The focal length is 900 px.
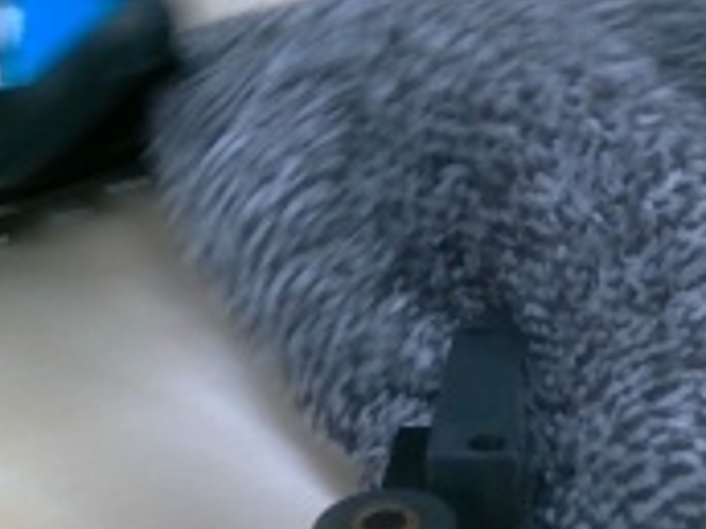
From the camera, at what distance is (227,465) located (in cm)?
12.0

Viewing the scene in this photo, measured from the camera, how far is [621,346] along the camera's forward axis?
0.085m

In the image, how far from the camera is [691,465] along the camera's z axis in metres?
0.075

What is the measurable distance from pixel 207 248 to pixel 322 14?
0.034 meters

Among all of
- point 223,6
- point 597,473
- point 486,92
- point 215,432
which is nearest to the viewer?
point 597,473

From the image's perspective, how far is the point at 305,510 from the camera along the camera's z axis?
11.0 cm

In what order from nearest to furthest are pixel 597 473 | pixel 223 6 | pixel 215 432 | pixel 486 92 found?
1. pixel 597 473
2. pixel 486 92
3. pixel 215 432
4. pixel 223 6

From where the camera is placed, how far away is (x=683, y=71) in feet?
0.331

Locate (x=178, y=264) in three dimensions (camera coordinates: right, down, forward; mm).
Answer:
(-23, 0, 130)

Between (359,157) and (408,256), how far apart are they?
0.043ft

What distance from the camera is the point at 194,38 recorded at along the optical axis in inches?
4.77

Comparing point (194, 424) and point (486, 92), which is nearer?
point (486, 92)

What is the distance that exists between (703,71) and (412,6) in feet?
0.121

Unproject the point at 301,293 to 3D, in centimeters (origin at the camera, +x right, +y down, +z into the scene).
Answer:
(-0.5, 0.3, 10.0)

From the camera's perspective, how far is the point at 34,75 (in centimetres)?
11.0

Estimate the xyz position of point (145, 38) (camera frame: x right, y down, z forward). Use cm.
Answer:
(-2.3, -2.6, 11.1)

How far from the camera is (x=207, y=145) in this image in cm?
10.9

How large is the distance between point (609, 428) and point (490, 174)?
0.032 metres

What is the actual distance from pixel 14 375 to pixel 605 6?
3.53 inches

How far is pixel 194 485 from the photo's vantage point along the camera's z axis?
0.119 metres

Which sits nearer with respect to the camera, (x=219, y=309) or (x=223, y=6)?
(x=219, y=309)
